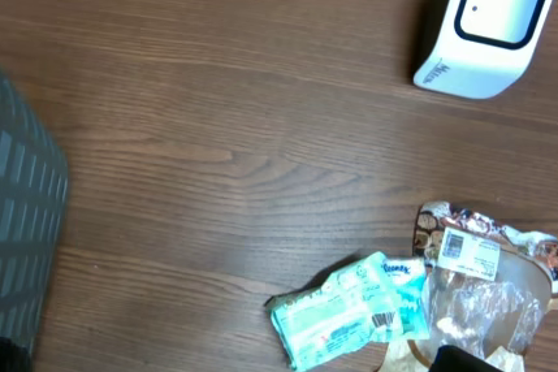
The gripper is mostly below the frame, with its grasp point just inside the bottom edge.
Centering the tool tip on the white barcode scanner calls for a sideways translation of two hundred thirty-five millimetres right.
